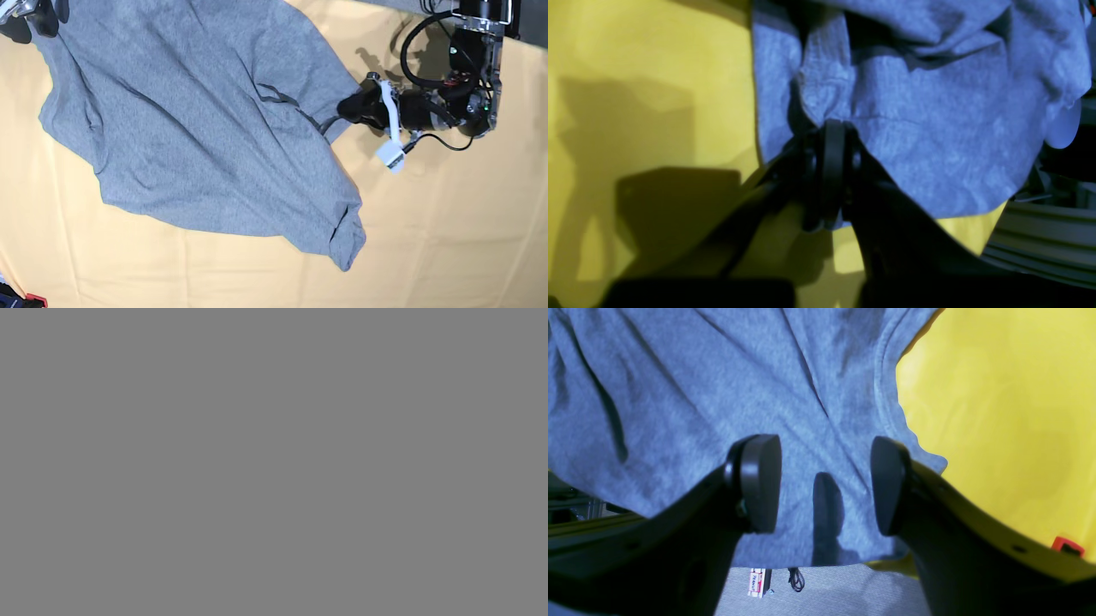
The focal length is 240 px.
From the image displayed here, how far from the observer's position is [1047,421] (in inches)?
7.09

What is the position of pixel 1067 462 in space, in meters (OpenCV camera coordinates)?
(0.188, 0.001, 0.178)

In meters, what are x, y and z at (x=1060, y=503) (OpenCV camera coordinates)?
(0.182, 0.032, 0.177)

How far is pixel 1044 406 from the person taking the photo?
0.180 metres

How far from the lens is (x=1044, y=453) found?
0.592ft

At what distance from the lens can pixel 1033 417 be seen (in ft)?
0.595

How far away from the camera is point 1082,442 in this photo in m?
0.176

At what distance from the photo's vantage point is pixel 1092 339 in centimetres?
17.3

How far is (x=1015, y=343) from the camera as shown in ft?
0.603

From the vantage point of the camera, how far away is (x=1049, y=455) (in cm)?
18.0

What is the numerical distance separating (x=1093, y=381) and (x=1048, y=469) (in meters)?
0.074

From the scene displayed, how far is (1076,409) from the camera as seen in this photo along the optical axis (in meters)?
0.177

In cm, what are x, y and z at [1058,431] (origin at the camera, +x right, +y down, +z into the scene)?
(18.2, -2.4, 17.9)
